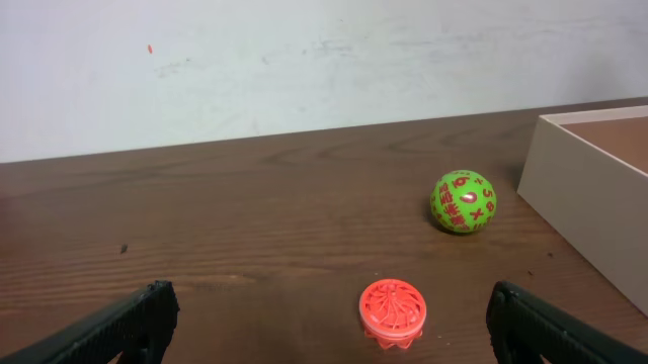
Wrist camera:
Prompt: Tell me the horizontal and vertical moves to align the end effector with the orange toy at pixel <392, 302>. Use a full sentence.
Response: The alignment correction needed for the orange toy at pixel <392, 302> in the gripper's own frame is 53 mm right and 128 mm down.

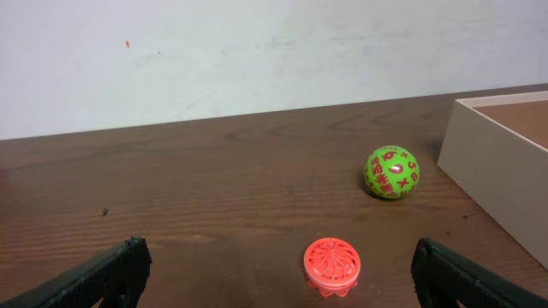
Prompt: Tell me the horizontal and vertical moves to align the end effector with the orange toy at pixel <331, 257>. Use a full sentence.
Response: The alignment correction needed for the orange toy at pixel <331, 257> in the gripper's own frame is 53 mm right and 129 mm down.

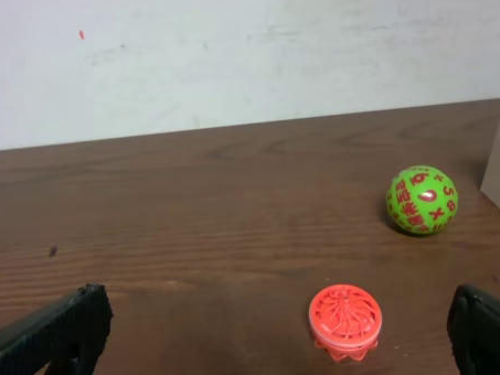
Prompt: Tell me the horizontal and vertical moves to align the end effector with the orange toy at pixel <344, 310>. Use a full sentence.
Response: The alignment correction needed for the orange toy at pixel <344, 310> in the gripper's own frame is 53 mm right and 129 mm down.

